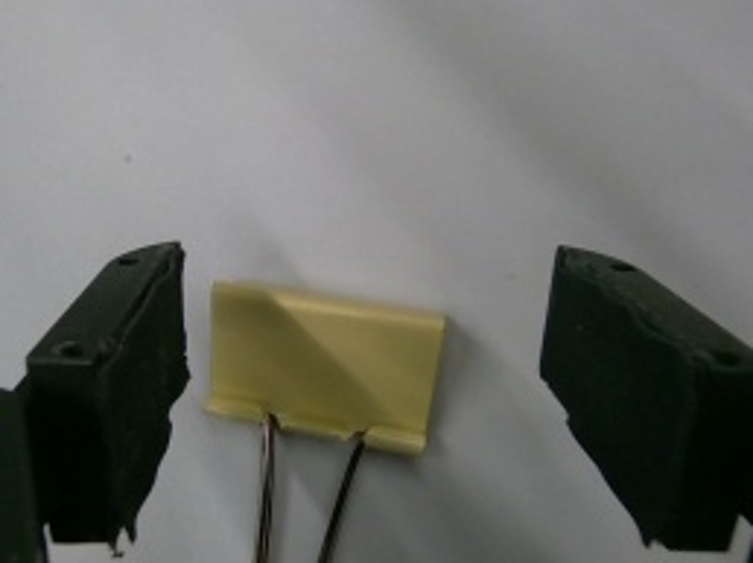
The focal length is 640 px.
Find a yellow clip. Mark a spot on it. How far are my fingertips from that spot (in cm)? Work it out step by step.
Where the fingertips would meet: at (353, 276), depth ≈ 11.2 cm
Yellow clip: at (328, 360), depth ≈ 11.7 cm
Ahead = object depth - fingertip depth = 11.7 - 11.2 = 0.5 cm
Right of the fingertips ≈ -0.4 cm
Down from the fingertips ≈ 1.6 cm
Distance = √(ahead² + right² + down²) = √(0.5² + (-0.4)² + 1.6²) = 1.7 cm
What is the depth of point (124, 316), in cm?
7.5
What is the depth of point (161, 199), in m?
0.146
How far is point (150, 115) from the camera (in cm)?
15.4
